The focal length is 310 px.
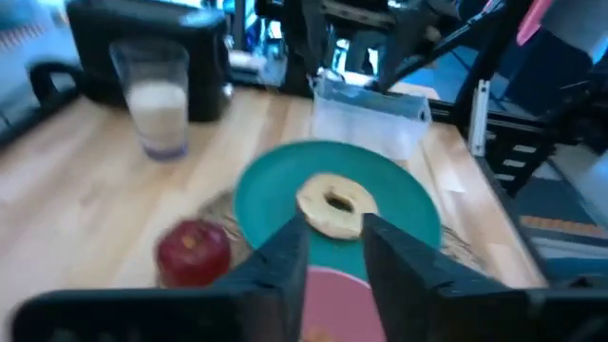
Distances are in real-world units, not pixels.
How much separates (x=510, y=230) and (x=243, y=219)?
1.295 feet

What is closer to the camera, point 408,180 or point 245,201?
point 245,201

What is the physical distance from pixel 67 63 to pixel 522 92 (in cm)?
344.4

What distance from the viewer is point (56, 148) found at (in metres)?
0.433

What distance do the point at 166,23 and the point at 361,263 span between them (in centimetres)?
42.3

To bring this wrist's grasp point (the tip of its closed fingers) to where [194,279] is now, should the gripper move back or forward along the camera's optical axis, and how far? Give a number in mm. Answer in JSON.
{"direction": "forward", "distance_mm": 142}

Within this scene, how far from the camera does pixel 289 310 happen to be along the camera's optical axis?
64 millimetres

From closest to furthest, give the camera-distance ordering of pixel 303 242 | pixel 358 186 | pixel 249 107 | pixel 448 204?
pixel 303 242, pixel 358 186, pixel 448 204, pixel 249 107

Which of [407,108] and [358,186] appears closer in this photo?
[358,186]

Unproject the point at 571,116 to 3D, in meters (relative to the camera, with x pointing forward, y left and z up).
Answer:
(0.661, -0.574, 0.127)

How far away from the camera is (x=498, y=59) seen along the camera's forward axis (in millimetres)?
597

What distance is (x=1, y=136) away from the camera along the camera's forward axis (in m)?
0.419

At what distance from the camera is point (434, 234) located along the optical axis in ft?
1.211

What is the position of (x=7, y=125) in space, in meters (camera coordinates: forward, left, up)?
(0.435, 0.428, 0.070)

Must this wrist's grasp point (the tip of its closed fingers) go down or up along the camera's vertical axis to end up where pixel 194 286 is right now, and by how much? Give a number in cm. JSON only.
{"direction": "down", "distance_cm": 7.3}

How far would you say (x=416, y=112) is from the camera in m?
0.633

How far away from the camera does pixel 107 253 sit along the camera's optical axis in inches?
12.92

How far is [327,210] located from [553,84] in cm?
307.3

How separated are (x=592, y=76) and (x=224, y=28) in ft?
2.367

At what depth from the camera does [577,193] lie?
7.668ft

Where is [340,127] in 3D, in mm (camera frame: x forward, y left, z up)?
(576, -62, 87)

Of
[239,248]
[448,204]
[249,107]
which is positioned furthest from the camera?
[249,107]

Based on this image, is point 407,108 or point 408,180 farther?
point 407,108

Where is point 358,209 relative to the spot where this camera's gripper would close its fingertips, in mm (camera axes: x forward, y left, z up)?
(277, -54, -25)

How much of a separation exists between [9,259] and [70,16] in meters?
0.348

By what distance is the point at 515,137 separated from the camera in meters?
0.699

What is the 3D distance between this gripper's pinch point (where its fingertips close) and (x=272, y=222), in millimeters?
274
